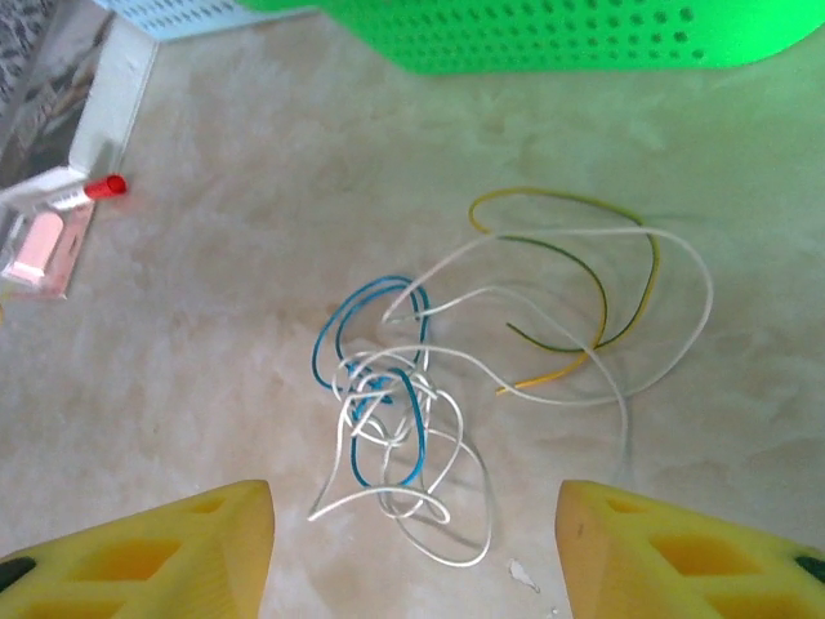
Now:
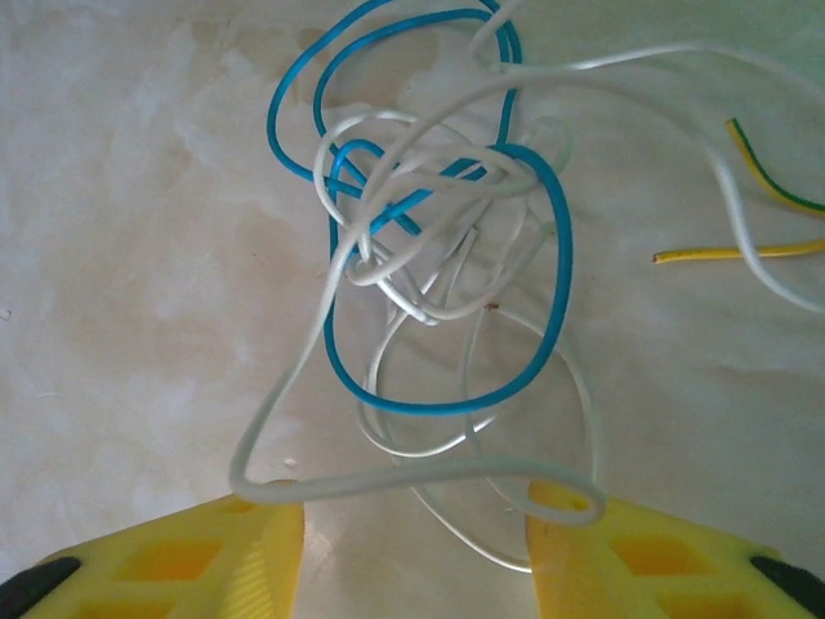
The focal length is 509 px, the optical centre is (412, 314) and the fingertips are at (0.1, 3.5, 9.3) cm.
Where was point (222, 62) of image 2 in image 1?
[292, 328]
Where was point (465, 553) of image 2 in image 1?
[442, 568]
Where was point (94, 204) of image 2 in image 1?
[238, 416]
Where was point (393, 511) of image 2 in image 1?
[403, 554]
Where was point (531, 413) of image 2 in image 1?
[459, 482]
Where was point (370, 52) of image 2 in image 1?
[360, 310]
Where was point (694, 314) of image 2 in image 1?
[523, 415]
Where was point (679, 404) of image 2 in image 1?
[526, 463]
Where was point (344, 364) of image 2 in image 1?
[363, 476]
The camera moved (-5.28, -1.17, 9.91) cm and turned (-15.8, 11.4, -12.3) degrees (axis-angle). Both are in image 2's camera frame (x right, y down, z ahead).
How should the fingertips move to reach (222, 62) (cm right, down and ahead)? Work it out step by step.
Match in image 1: (292, 328)
Lens distortion: small
Corrected for the turn = (292, 328) rotated by (15.8, -11.4, 12.3) degrees = (187, 140)
Parallax in y = 140 - 62 = 78 px
Pixels from centre = 140 - 314 = -174 px
Depth = (focal length * move down - pixels from centre * move ahead) / parallax = (509 * (-1.17) - (-174) * 9.91) / 78 = (-595.53 - (-1724.34)) / 78 = 1128.81 / 78 = 14.5 cm
Right of the camera = (x - centre x) * depth / focal length = (222 - 412) * 14.5 / 509 = -5.4 cm
Down from the camera = (y - centre y) * depth / focal length = (62 - 314) * 14.5 / 509 = -7.2 cm
Offset = (right, down, depth) - fingertips = (-5.4, -7.2, 14.5) - (0.1, 3.5, 9.3) = (-5.5, -10.7, 5.2) cm
If I closed now, would that point be between the fingertips? no
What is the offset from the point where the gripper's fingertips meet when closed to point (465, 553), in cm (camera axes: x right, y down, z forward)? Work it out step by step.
Match in image 1: (442, 568)
Lens distortion: small
Corrected for the turn = (442, 568) rotated by (15.8, -11.4, 12.3) degrees = (306, 404)
Parallax in x = 306 - 465 = -159 px
Pixels from centre = 306 - 412 = -106 px
Depth = (focal length * move right - pixels from centre * move ahead) / parallax = (509 * (-5.28) - (-106) * 9.91) / (-159) = (-2687.52 - (-1050.46)) / (-159) = -1637.06 / (-159) = 10.3 cm
Right of the camera = (x - centre x) * depth / focal length = (465 - 412) * 10.3 / 509 = 1.1 cm
Down from the camera = (y - centre y) * depth / focal length = (553 - 314) * 10.3 / 509 = 4.8 cm
Offset = (right, down, depth) - fingertips = (1.1, 4.8, 10.3) - (0.1, 3.5, 9.3) = (1.0, 1.3, 1.0) cm
If I closed now, would that point be between the fingertips? maybe
